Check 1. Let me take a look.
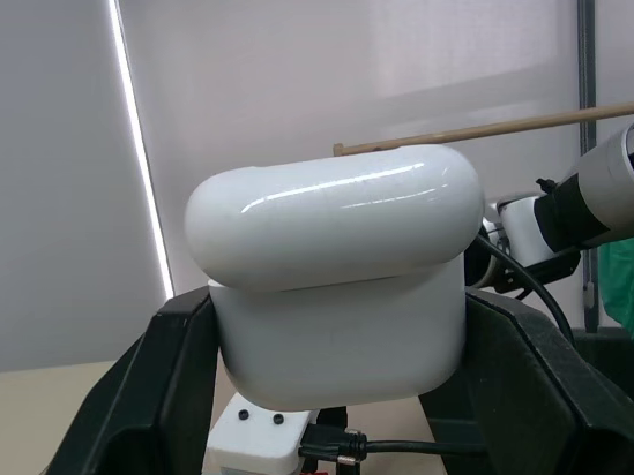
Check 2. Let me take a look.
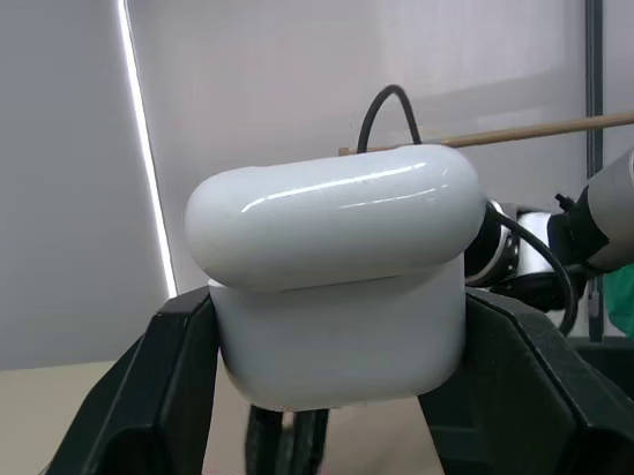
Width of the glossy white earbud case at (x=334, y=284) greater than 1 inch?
yes
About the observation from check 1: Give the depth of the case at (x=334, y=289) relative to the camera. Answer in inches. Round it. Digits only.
3
